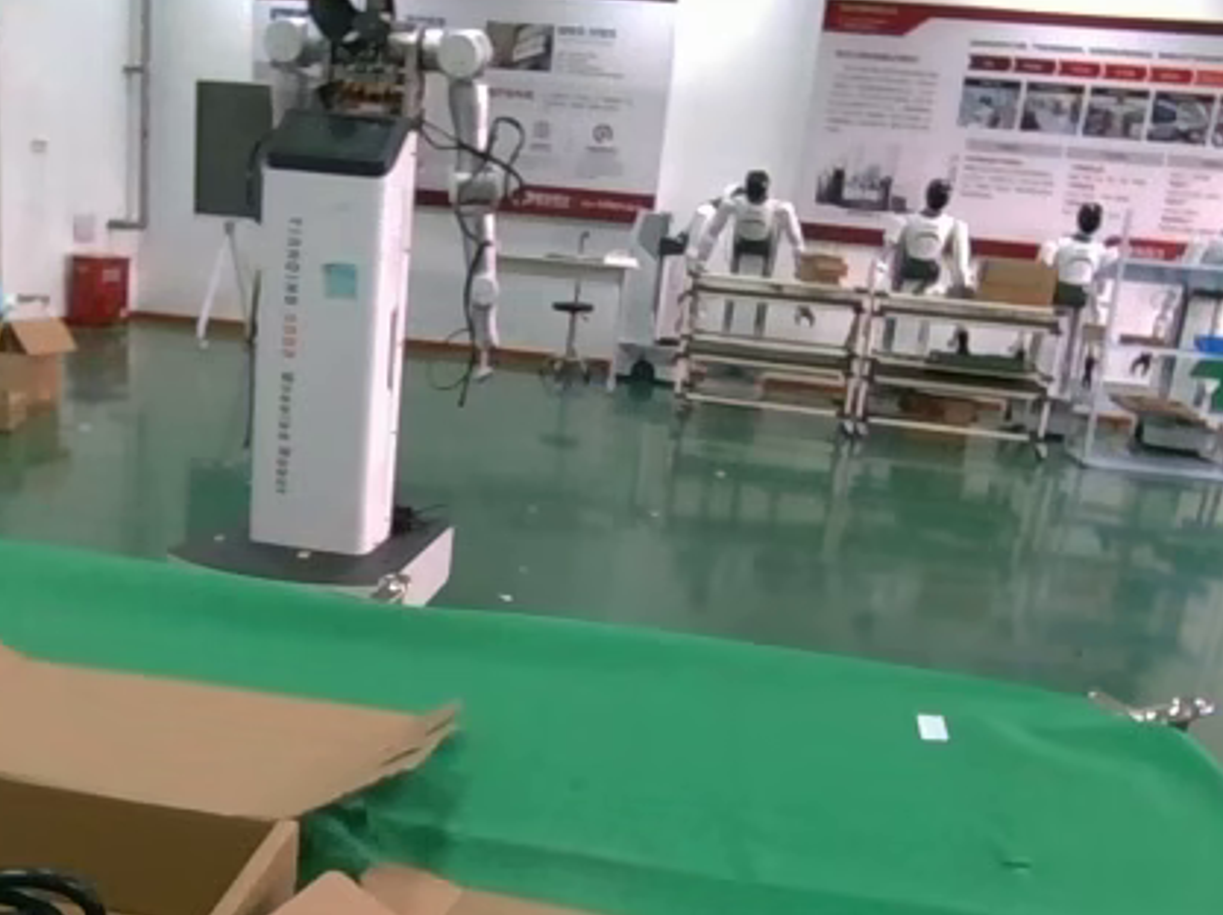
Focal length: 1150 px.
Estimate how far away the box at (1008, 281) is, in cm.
556.1
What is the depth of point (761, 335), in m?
6.16
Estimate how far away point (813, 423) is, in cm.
600.9
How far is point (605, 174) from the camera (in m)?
6.52
